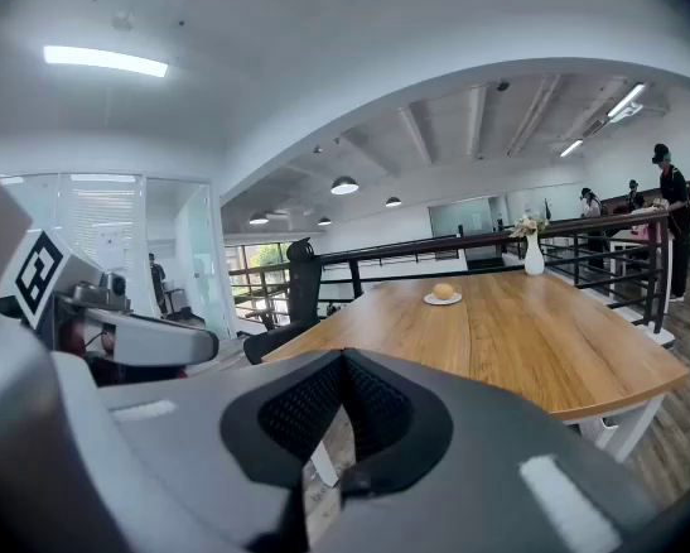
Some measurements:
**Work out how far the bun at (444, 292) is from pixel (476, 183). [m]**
6.16 meters.

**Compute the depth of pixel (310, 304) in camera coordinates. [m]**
1.34 meters.

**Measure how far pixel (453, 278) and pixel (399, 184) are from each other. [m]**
6.04 meters.

